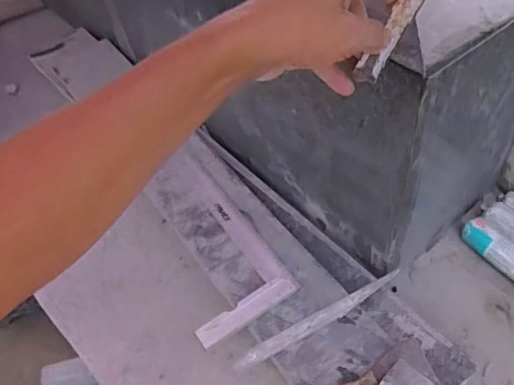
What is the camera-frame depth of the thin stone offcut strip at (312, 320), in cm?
70.4
